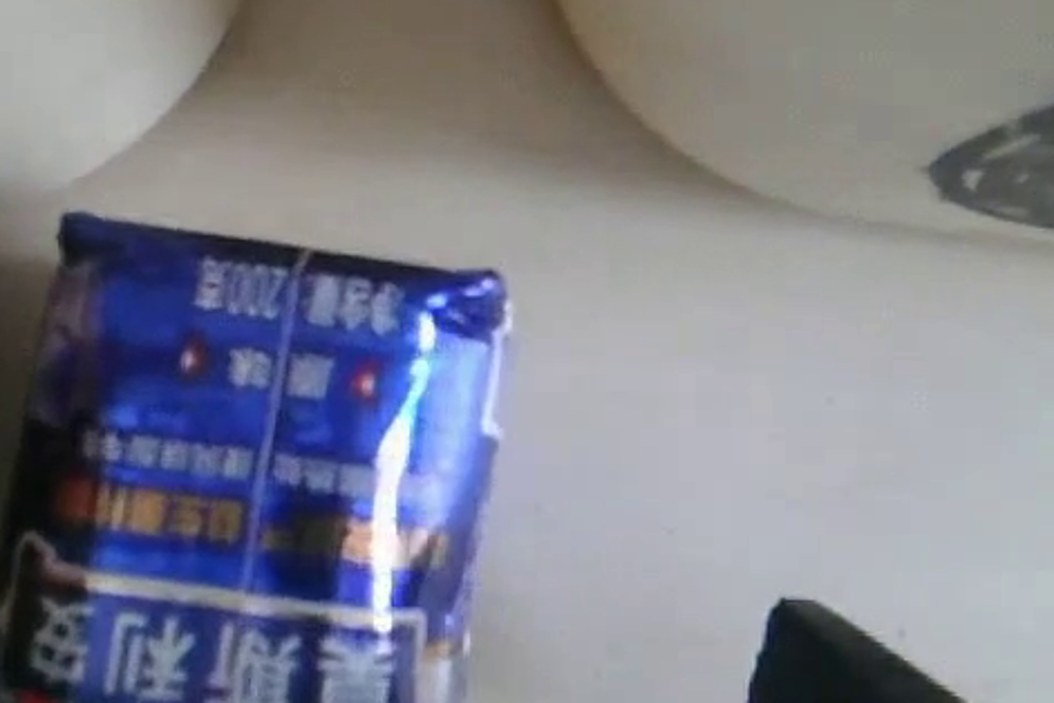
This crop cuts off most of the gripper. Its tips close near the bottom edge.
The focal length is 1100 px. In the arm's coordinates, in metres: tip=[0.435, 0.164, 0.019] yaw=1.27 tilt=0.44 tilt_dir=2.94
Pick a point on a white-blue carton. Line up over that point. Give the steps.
White-blue carton: at (247, 473)
Spot straight below the gripper: (380, 672)
Gap right in the image ≈ -0.012 m
Gap up in the image ≈ 0.021 m
Image right, in the arm's axes = (cos(yaw), sin(yaw)) = (cos(1.27), sin(1.27)) = (0.296, 0.955)
Image up, in the arm's axes = (-sin(yaw), cos(yaw)) = (-0.955, 0.296)
Move = gap right · image right + gap up · image up = -0.012 · (0.296, 0.955) + 0.021 · (-0.955, 0.296) = (-0.024, -0.005) m
Target = tip + move = (0.435, 0.164) + (-0.024, -0.005) = (0.411, 0.159) m
Distance to move = √((-0.024)² + (-0.005)²) = 0.025 m
Lined up before the move (within 0.02 m)? 0.025 ≥ 0.02, so no
